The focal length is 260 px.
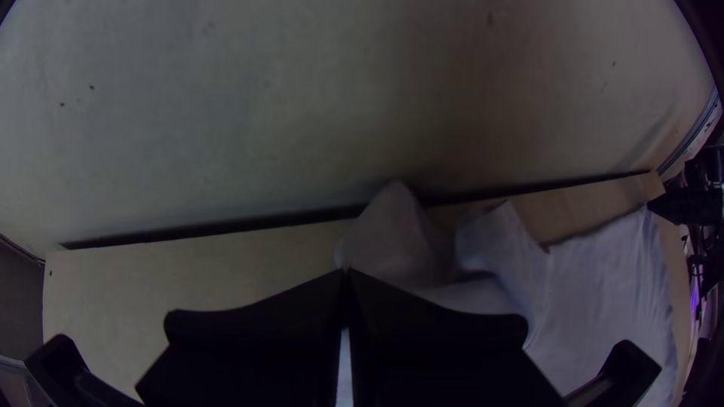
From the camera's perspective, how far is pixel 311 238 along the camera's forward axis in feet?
0.602

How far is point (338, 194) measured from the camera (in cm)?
19.4

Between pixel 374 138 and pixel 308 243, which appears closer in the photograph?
pixel 374 138

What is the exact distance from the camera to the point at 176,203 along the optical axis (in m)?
0.167

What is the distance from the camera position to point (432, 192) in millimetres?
210

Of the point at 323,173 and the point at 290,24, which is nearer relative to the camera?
the point at 290,24

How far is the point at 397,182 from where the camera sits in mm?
181

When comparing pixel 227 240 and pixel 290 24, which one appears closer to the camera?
pixel 290 24

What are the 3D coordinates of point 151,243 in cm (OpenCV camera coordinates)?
(-16.0, 3.0, 17.1)

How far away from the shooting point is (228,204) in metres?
0.182

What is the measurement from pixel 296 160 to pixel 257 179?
0.100ft

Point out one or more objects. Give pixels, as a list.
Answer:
- t-shirt (396, 248)

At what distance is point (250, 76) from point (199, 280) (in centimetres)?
14.3

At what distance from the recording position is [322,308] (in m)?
0.061

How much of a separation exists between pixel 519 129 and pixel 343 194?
0.143 metres

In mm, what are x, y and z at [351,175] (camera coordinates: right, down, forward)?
(4, -21, 177)

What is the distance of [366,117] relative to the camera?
13.3 centimetres

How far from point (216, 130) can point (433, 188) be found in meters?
0.165
